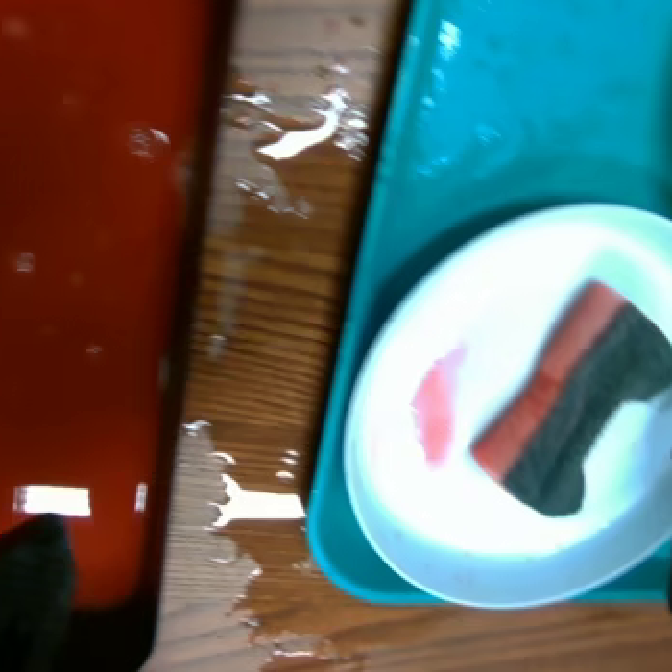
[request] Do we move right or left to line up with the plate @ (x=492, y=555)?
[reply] right
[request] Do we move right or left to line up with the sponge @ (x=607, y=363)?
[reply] right
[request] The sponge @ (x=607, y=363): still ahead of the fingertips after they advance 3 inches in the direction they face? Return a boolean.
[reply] true
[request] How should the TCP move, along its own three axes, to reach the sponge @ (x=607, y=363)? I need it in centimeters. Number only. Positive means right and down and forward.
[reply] (9.4, 5.0, 14.6)
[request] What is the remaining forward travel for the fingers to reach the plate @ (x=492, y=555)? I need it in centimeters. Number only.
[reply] 14.9
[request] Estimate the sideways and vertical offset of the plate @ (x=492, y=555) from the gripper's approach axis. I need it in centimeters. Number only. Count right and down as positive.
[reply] (5.8, 15.7)
